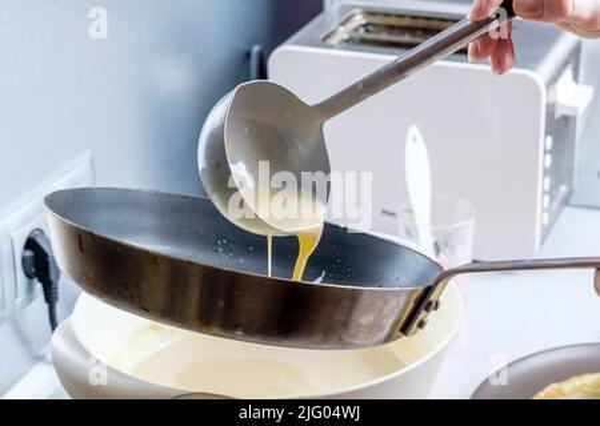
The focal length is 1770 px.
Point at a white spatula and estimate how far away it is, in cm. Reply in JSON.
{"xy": [419, 187], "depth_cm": 143.4}
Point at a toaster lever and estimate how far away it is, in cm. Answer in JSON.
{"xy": [571, 96], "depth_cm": 151.1}
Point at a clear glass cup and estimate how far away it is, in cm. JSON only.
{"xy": [443, 229], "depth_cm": 141.7}
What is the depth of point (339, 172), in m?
1.525
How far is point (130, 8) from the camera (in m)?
1.401
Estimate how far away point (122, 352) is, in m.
1.316
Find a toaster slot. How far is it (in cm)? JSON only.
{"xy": [387, 29], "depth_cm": 160.4}
